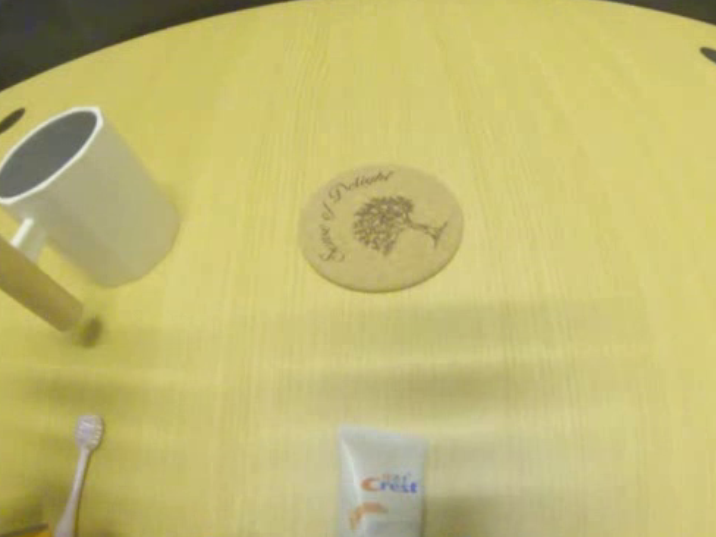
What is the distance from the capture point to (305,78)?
37.9cm

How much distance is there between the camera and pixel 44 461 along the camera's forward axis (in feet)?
0.681

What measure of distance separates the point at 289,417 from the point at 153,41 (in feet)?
1.854

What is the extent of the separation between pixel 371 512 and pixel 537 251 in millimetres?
179

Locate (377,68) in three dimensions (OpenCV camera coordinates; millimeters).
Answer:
(19, -198, 374)

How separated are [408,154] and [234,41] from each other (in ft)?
0.992

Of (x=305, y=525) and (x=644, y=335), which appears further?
(x=644, y=335)

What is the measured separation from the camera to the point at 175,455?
205 millimetres

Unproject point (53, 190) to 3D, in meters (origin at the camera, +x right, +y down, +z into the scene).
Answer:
(-0.141, -0.049, 0.188)

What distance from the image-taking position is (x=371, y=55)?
39.0 centimetres

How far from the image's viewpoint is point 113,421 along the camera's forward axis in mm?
218

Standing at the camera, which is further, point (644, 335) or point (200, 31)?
point (200, 31)

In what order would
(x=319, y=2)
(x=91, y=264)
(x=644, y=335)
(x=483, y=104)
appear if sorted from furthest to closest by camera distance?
(x=319, y=2) → (x=483, y=104) → (x=91, y=264) → (x=644, y=335)

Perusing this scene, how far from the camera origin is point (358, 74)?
1.219ft

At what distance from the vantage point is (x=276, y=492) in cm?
19.0

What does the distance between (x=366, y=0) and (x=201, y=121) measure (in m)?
0.284

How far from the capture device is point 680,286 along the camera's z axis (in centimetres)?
22.5

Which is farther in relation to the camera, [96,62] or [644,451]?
[96,62]

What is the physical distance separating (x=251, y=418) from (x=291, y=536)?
0.221 ft

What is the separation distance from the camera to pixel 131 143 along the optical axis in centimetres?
36.5

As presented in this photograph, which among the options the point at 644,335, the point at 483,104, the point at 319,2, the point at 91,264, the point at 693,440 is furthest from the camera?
the point at 319,2

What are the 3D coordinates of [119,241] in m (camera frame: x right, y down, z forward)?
(-0.134, -0.022, 0.243)

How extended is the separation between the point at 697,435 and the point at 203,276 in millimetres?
290
